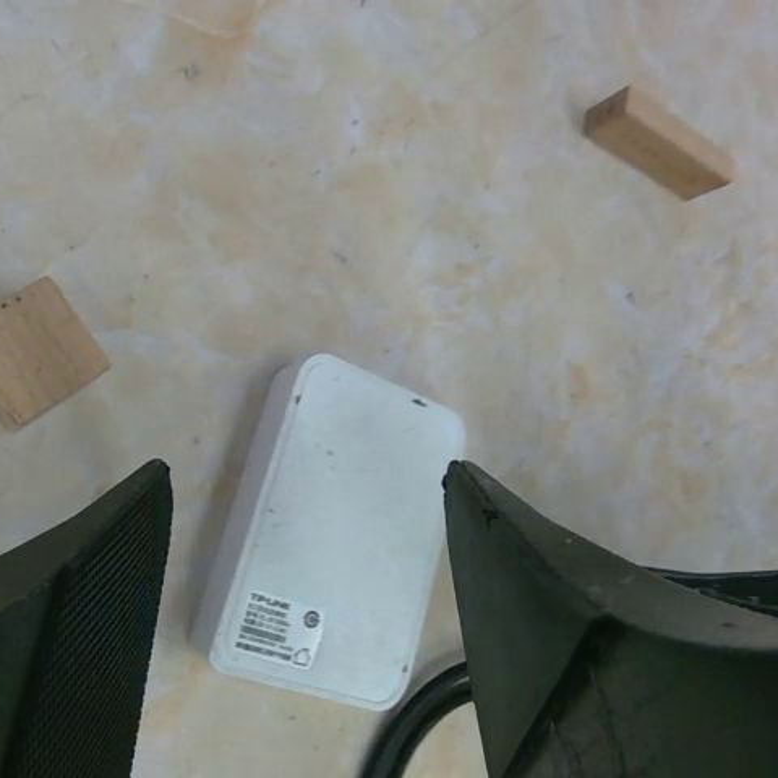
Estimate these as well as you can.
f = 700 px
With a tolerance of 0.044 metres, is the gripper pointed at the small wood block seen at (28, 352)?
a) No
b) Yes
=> a)
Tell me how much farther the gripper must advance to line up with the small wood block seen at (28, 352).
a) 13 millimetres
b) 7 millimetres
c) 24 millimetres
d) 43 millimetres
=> d)
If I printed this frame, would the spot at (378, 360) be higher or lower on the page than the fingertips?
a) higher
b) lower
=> a)
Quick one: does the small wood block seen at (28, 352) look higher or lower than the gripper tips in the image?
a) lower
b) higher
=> b)
